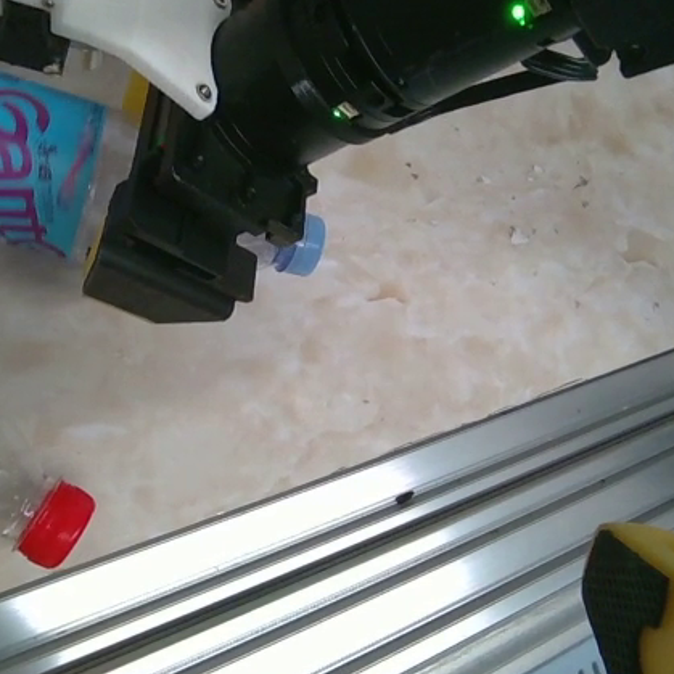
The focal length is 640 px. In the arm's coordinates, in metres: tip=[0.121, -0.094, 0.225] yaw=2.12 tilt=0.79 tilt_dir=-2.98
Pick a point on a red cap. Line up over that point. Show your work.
Red cap: pixel (57, 521)
Going straight down, the gripper lands at: (102, 504)
Offset right in the picture: about -0.022 m
Offset up in the picture: about -0.005 m
Picture right, in the arm's axes = (cos(yaw), sin(yaw)) = (cos(2.12), sin(2.12)) = (-0.522, 0.853)
Picture up, in the arm's axes = (-sin(yaw), cos(yaw)) = (-0.853, -0.522)
Move = offset right * picture right + offset up * picture up = -0.022 * (-0.522, 0.853) + (-0.005) * (-0.853, -0.522) = (0.016, -0.016) m
Goal = tip + move = (0.121, -0.094) + (0.016, -0.016) = (0.137, -0.110) m
Distance to move = sqrt(0.016^2 + (-0.016)^2) = 0.023 m
Lined up before moving (within 0.02 m)? 0.023 >= 0.02, so no
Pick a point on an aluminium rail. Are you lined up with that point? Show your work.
Aluminium rail: pixel (436, 489)
Going straight down, the gripper lands at: (102, 504)
Offset right in the picture: about 0.180 m
Offset up in the picture: about 0.008 m
Picture right, in the arm's axes = (cos(yaw), sin(yaw)) = (cos(2.12), sin(2.12)) = (-0.522, 0.853)
Picture up, in the arm's axes = (-sin(yaw), cos(yaw)) = (-0.853, -0.522)
Move = offset right * picture right + offset up * picture up = 0.180 * (-0.522, 0.853) + 0.008 * (-0.853, -0.522) = (-0.101, 0.149) m
Goal = tip + move = (0.121, -0.094) + (-0.101, 0.149) = (0.020, 0.055) m
Distance to move = sqrt((-0.101)^2 + 0.149^2) = 0.180 m
Lined up (within 0.02 m)? 0.180 >= 0.02, so no
